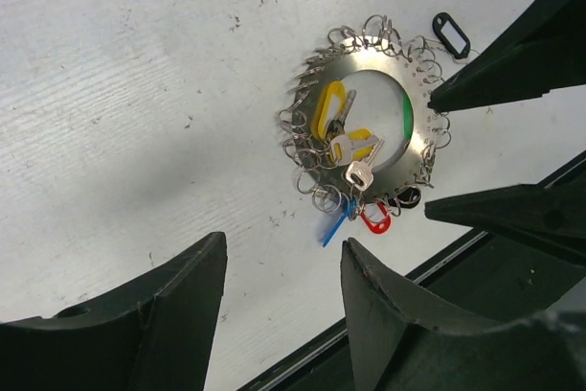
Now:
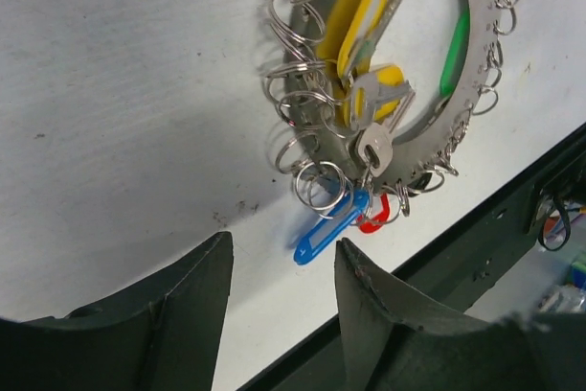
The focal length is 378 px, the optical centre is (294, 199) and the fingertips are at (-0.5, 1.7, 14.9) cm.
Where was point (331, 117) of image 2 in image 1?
[323, 160]
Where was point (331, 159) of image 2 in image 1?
[332, 183]
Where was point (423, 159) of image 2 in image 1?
[402, 179]
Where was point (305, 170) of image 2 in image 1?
[318, 191]
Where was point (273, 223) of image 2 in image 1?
[305, 225]
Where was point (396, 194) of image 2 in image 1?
[386, 203]
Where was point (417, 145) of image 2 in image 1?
[395, 170]
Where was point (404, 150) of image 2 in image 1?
[385, 175]
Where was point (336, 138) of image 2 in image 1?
[331, 171]
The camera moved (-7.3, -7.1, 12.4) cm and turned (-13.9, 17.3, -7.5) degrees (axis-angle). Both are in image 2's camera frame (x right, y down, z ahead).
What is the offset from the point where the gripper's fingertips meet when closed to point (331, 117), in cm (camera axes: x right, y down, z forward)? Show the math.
Same point in image 1: (323, 160)
Lens distortion: small
With the camera's turn undone = (323, 160) rotated by (13.9, -17.3, 7.5) degrees = (217, 57)
Parallax in x = 217 - 331 = -114 px
Pixels from centre = 217 - 294 = -77 px
Depth = (focal length * move right - pixels from centre * move ahead) / parallax = (378 * (-7.3) - (-77) * 12.4) / (-114) = (-2759.4 - (-954.8)) / (-114) = -1804.6 / (-114) = 15.8 cm
Right of the camera = (x - centre x) * depth / focal length = (331 - 294) * 15.8 / 378 = 1.5 cm
Down from the camera = (y - centre y) * depth / focal length = (117 - 199) * 15.8 / 378 = -3.4 cm
Offset = (right, down, depth) - fingertips = (1.5, -3.4, 15.8) - (-0.5, 1.7, 14.9) = (2.0, -5.1, 0.9) cm
Between the fingers? no
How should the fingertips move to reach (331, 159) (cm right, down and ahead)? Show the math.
Same point in image 1: (332, 183)
Lens distortion: small
With the camera's turn undone = (332, 183) rotated by (13.9, -17.3, 7.5) degrees = (224, 85)
Parallax in x = 224 - 331 = -107 px
Pixels from centre = 224 - 294 = -70 px
Depth = (focal length * move right - pixels from centre * move ahead) / parallax = (378 * (-7.3) - (-70) * 12.4) / (-107) = (-2759.4 - (-868)) / (-107) = -1891.4 / (-107) = 17.7 cm
Right of the camera = (x - centre x) * depth / focal length = (331 - 294) * 17.7 / 378 = 1.7 cm
Down from the camera = (y - centre y) * depth / focal length = (159 - 199) * 17.7 / 378 = -1.9 cm
Offset = (right, down, depth) - fingertips = (1.7, -1.9, 17.7) - (-0.5, 1.7, 14.9) = (2.2, -3.6, 2.8) cm
Between the fingers? no
